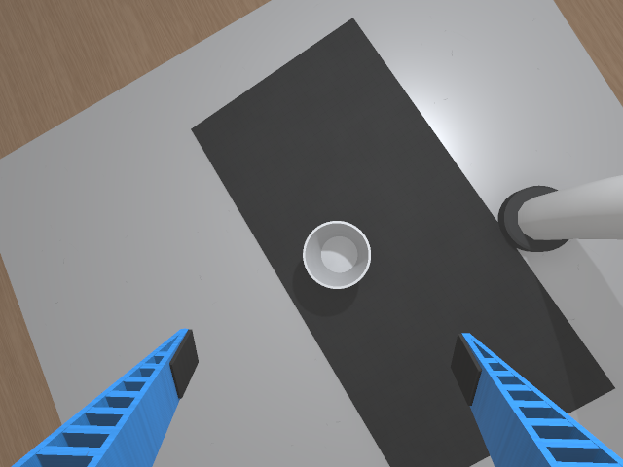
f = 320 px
Between pixel column 418, row 19 and the cup seen at column 337, row 254, what's the distance?
A. 380 mm
B. 60 mm
C. 206 mm
D. 111 mm
Answer: A. 380 mm
Between pixel column 156, row 33 and pixel column 320, row 358, what's the distance?
A. 1387 mm
B. 863 mm
C. 3584 mm
D. 2230 mm
Answer: A. 1387 mm
Between pixel column 180, row 183 and pixel column 417, row 6, what's the distance?
A. 464 mm
B. 214 mm
C. 1008 mm
Answer: A. 464 mm
Between pixel column 579, row 207 and pixel column 179, row 256, what's the distance?
A. 1981 mm
B. 1015 mm
C. 520 mm
D. 3865 mm
Answer: C. 520 mm
